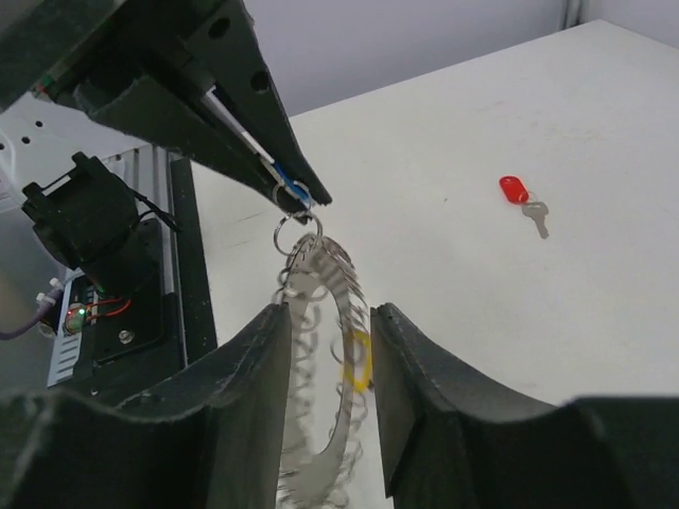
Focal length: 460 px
How far is the spot at column 230, row 441 from where the picture was taken?

Its depth is about 6.5 cm.

The spot at column 625, row 381 from the spot at column 230, row 441, distance?

Best guess: 35.8 cm.

Between the spot at column 231, row 243 and the spot at column 662, row 457, which is nearer the lens?

That's the spot at column 662, row 457.

What's the distance to the spot at column 674, row 76 from the camera position?

60.2 cm.

